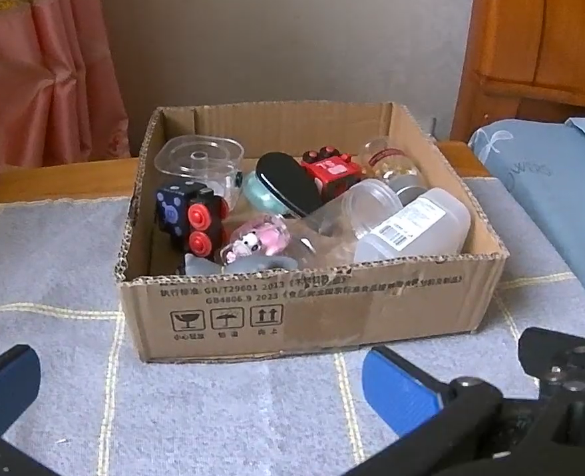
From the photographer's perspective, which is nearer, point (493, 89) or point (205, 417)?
point (205, 417)

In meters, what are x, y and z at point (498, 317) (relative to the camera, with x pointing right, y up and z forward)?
(0.166, -0.062, 0.369)

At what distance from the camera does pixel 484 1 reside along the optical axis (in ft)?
2.540

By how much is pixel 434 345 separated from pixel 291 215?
0.155 metres

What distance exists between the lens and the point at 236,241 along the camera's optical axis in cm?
36.2

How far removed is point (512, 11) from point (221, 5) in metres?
0.552

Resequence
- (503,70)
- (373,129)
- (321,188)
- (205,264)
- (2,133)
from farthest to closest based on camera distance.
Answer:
(503,70) > (2,133) > (373,129) > (321,188) > (205,264)

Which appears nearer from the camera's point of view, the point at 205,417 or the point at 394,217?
the point at 205,417

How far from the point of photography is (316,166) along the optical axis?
442mm

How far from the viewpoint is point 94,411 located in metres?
0.281

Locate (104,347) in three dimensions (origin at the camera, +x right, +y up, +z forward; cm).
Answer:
(-12.7, -7.6, 31.8)

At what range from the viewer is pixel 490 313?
37.3 centimetres

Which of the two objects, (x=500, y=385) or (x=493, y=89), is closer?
(x=500, y=385)

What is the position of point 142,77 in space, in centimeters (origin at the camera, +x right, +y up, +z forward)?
(-30.6, 33.8, 96.3)

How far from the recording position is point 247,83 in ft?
3.285

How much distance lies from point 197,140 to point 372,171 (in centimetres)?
16.2

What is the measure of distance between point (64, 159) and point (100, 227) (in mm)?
353

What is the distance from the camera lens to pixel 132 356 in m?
0.315

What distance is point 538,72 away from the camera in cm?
81.5

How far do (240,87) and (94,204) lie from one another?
2.089 ft

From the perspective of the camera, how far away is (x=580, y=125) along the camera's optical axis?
83.1 centimetres

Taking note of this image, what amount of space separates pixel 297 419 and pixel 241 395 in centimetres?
3.9

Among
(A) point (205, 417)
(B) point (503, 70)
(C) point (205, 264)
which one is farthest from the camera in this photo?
(B) point (503, 70)
